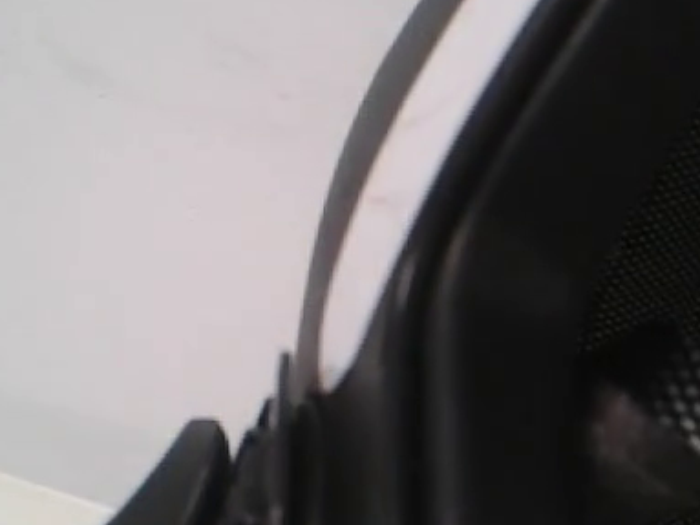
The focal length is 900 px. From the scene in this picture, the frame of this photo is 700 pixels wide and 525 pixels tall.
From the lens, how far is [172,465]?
10.0 cm

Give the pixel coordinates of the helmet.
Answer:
(693, 264)

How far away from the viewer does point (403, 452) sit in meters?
0.089

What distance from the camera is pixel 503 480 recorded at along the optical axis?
0.089 m

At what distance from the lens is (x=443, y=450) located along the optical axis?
0.290 ft

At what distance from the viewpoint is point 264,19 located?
462 millimetres

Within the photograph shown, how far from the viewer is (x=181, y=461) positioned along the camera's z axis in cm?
10.1

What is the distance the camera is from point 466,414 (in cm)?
9.0

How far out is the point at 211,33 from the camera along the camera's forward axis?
0.478 meters
